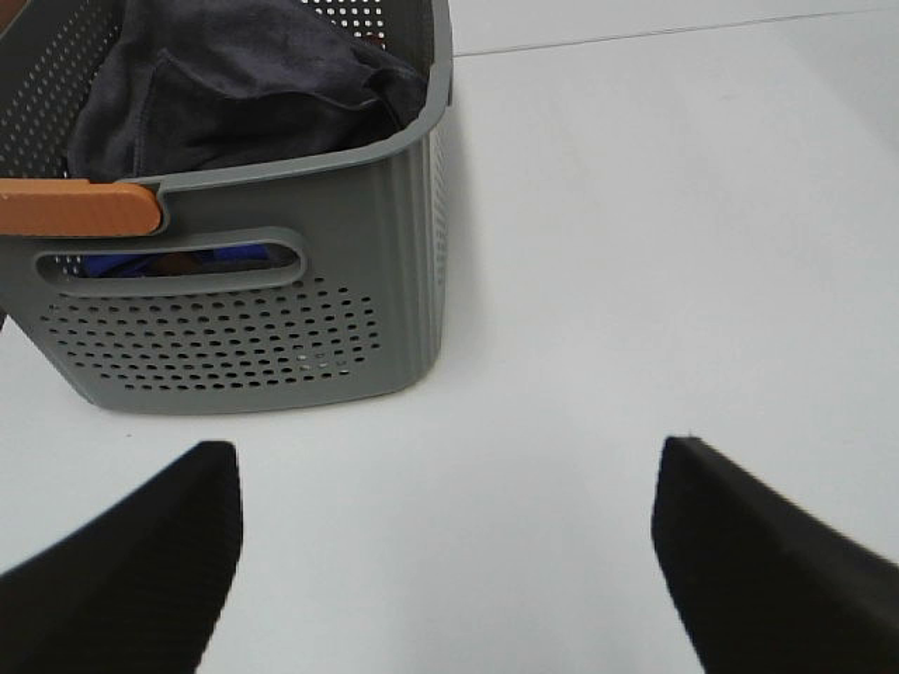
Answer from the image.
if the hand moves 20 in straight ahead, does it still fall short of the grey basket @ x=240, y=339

no

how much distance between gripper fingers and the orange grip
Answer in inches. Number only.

8.9

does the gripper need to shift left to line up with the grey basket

yes

